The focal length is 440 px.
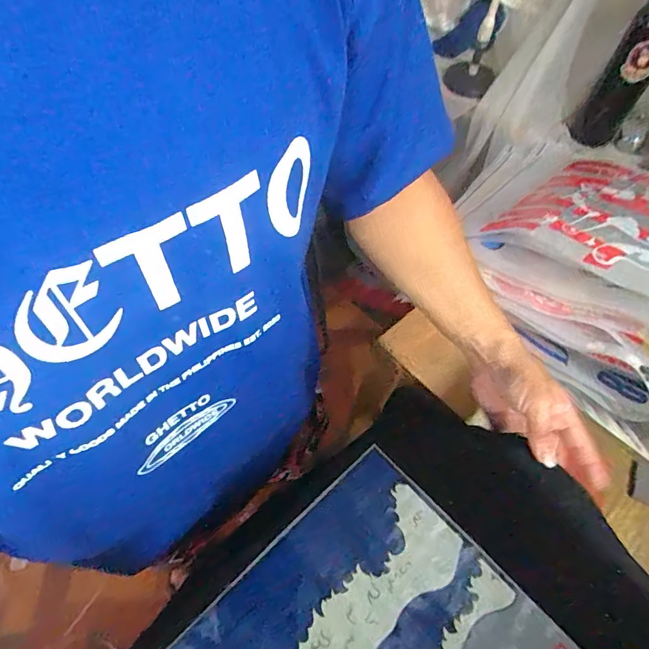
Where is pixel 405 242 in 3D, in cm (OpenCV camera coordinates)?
(8.0, -8.2, 44.6)

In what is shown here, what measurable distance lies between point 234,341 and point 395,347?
0.535m

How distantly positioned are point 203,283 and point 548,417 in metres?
0.352

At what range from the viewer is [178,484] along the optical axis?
1.171 ft

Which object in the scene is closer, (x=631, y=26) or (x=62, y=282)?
(x=62, y=282)

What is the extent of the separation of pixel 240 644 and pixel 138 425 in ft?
0.722

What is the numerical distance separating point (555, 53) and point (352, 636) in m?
1.051

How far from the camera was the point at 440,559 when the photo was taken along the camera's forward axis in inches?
14.88

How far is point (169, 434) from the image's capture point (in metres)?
0.291

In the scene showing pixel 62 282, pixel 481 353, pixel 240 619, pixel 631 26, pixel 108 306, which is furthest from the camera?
pixel 631 26

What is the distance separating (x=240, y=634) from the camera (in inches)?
13.65

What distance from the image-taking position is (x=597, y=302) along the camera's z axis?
0.627m

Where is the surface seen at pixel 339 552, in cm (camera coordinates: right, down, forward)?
(1.3, 20.4, 38.1)

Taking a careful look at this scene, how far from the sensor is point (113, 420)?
0.239 metres

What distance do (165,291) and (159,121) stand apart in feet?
0.244

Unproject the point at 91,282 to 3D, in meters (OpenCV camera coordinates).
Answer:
(-0.099, -0.017, 0.183)

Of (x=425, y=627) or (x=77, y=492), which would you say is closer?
(x=77, y=492)

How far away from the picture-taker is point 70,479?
253 millimetres

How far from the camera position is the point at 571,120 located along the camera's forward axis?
3.035ft

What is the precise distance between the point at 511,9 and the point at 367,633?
4.167ft

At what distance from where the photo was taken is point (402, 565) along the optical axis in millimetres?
378

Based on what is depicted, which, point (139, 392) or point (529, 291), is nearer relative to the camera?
point (139, 392)

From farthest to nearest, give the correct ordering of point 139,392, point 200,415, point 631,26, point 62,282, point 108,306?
1. point 631,26
2. point 200,415
3. point 139,392
4. point 108,306
5. point 62,282
